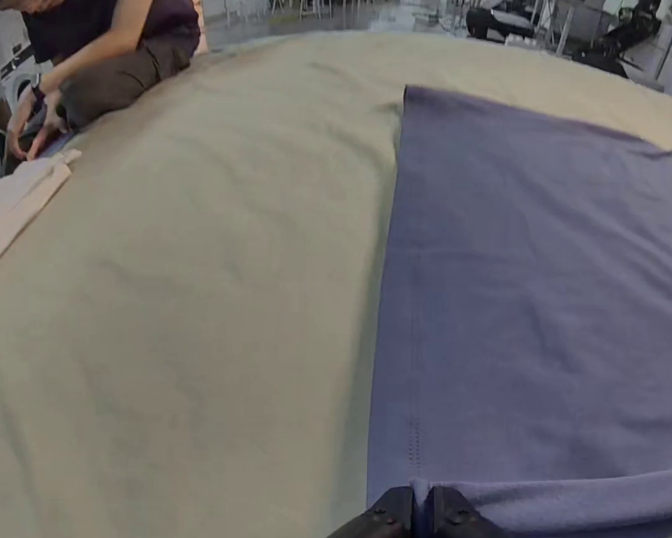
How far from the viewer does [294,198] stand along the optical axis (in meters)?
0.262

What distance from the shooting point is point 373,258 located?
0.212 metres

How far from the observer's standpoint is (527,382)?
0.476 ft

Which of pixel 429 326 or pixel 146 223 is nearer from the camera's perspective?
pixel 429 326

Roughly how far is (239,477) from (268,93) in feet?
1.508

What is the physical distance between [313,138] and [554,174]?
8.76 inches

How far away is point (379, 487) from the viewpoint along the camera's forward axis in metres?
0.123

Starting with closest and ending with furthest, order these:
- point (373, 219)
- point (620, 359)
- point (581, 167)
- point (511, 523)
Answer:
point (511, 523)
point (620, 359)
point (373, 219)
point (581, 167)

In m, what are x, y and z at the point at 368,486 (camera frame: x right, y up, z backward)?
(0.010, -0.087, -0.125)

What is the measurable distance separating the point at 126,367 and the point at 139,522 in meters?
0.086

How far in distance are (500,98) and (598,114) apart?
0.174 meters

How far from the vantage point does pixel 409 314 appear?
181 mm

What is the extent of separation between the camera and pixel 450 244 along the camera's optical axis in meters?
0.213

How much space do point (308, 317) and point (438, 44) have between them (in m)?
0.760

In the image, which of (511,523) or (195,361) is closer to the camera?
(511,523)

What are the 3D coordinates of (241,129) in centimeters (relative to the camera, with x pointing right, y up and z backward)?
(-10.7, 15.2, -36.8)

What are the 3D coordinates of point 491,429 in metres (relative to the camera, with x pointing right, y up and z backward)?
(0.067, -0.070, -0.133)

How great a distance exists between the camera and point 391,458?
0.132m

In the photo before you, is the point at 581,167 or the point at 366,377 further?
the point at 581,167

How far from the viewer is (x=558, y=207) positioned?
23.5 cm

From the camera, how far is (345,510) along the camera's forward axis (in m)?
0.119

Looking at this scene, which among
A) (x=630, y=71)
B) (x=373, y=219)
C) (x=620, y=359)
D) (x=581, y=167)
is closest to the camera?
(x=620, y=359)

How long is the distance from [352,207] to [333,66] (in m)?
0.400
